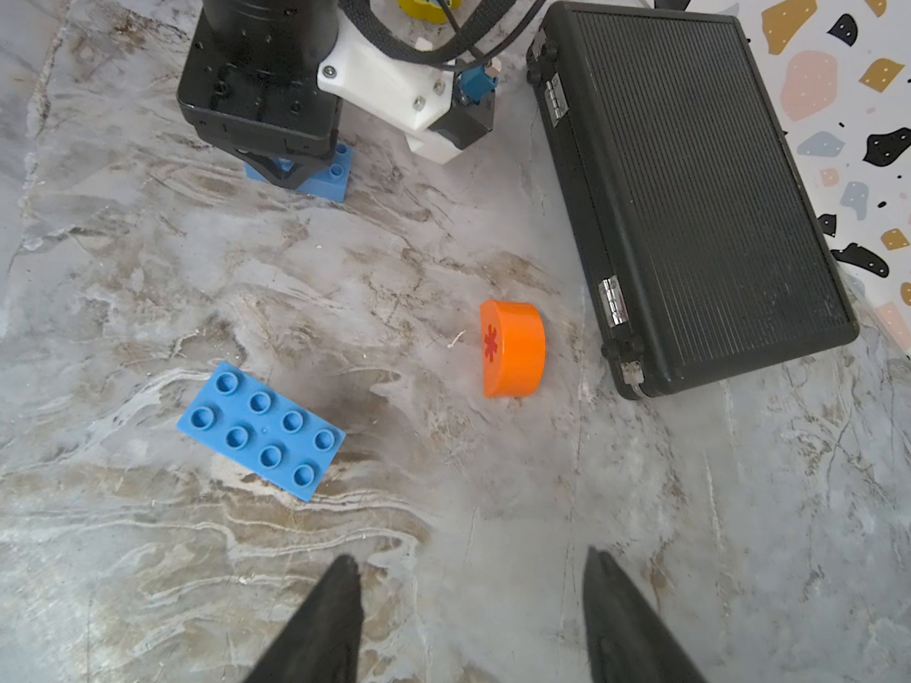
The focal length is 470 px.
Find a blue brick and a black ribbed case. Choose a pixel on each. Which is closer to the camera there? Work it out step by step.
Blue brick: at (238, 419), depth ≈ 20.6 cm
Black ribbed case: at (712, 276), depth ≈ 34.4 cm
Depths: 20.6 < 34.4
Answer: blue brick
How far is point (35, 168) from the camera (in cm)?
27.2
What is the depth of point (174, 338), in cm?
27.4
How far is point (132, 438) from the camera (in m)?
0.25
